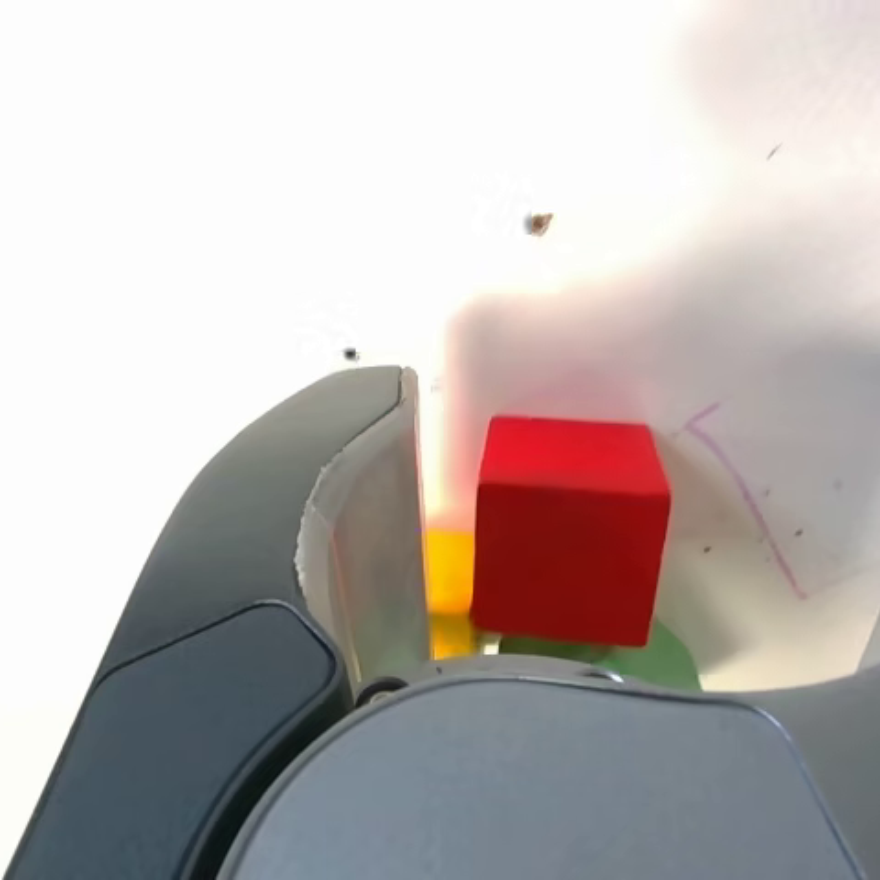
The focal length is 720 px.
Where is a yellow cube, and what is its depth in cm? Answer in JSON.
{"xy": [448, 572], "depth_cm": 19.5}
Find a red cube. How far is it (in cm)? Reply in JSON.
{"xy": [571, 527], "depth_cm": 15.4}
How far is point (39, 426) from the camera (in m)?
0.219
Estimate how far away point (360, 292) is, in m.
0.182
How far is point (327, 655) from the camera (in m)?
0.069
